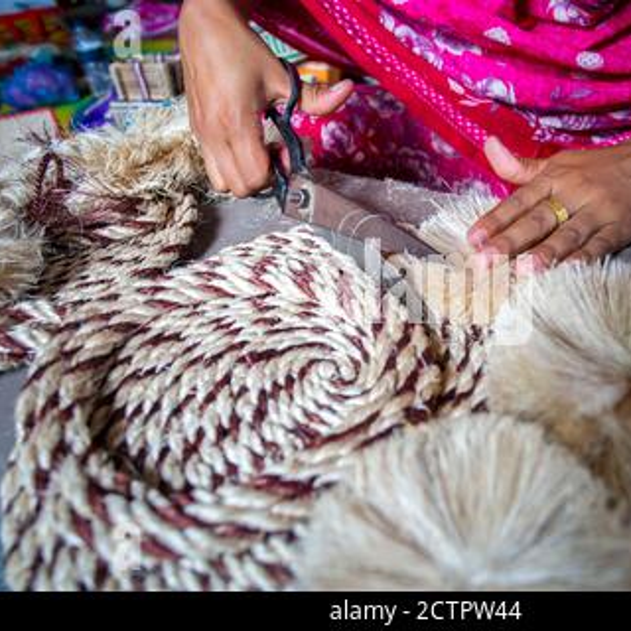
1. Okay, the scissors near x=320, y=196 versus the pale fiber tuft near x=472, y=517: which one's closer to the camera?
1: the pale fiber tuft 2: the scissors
1
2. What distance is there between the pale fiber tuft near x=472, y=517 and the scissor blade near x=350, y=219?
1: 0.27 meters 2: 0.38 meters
1
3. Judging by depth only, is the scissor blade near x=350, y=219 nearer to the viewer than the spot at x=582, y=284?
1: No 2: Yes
1
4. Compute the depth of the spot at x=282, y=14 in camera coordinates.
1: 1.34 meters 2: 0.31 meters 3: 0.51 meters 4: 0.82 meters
4
